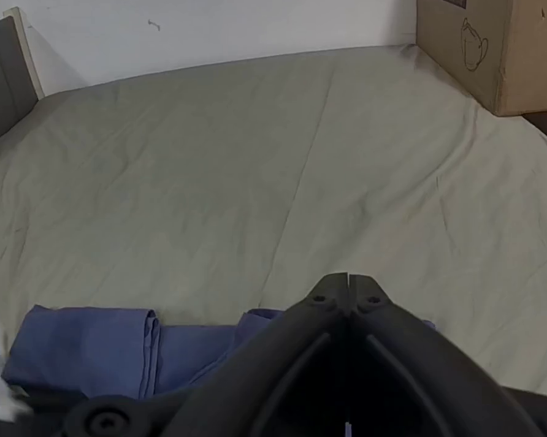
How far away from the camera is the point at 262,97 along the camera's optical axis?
0.825m

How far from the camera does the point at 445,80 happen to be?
0.769 metres

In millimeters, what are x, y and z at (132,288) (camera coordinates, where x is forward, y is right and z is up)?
(437, -184, -97)

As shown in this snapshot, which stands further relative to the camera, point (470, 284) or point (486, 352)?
point (470, 284)

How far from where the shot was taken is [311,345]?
83mm

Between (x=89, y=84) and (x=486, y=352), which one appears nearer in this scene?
(x=486, y=352)

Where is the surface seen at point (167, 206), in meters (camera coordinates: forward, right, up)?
(0.553, -0.171, 0.014)

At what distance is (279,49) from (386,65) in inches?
15.98

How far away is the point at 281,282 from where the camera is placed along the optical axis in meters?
0.411

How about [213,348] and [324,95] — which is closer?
[213,348]

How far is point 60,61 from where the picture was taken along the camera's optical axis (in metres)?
1.148

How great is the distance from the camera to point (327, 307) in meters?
0.094

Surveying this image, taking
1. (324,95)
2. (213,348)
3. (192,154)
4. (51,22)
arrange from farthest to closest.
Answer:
(51,22), (324,95), (192,154), (213,348)

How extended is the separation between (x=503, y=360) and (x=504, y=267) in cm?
12.4

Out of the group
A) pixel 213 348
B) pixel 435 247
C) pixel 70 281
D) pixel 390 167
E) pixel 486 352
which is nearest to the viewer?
pixel 486 352

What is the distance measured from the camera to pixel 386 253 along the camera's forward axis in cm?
41.4

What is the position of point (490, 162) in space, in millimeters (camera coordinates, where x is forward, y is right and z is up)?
(496, 358, 80)

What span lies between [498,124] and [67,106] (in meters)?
1.258

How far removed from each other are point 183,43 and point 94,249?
88.8 cm

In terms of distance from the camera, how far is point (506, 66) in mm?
532

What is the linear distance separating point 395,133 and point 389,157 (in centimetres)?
8.7

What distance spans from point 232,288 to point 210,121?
461 millimetres

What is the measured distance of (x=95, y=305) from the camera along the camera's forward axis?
421 mm
